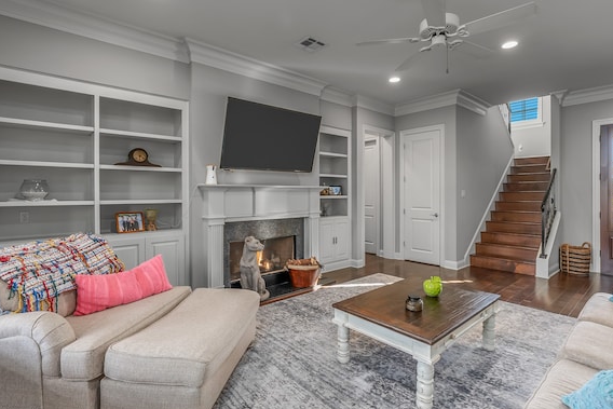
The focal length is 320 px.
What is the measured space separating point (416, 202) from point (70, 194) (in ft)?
15.7

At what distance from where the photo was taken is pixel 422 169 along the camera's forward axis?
5.39 meters

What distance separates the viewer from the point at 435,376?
2122 mm

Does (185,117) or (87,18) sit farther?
(185,117)

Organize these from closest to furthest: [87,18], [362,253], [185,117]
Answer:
1. [87,18]
2. [185,117]
3. [362,253]

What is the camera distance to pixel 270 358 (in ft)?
7.67

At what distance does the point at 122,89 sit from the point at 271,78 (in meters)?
1.68

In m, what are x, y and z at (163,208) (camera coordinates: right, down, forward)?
(-1.61, 0.04, 3.64)

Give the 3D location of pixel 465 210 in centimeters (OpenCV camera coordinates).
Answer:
(260, 10, 524)

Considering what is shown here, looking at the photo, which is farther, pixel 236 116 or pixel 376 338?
pixel 236 116

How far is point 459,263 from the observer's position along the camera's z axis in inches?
200

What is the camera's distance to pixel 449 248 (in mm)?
5084

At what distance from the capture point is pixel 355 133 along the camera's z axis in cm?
511

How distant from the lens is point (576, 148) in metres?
4.91

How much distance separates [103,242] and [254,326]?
51.8 inches

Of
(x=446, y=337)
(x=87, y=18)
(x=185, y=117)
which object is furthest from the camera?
(x=185, y=117)

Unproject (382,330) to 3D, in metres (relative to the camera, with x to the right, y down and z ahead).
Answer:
(0.47, 0.78, 2.01)

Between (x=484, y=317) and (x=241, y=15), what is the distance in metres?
3.09

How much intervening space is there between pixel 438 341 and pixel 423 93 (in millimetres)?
4121

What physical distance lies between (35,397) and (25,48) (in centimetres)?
262

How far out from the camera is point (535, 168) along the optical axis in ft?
21.0

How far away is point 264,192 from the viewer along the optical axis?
3960mm
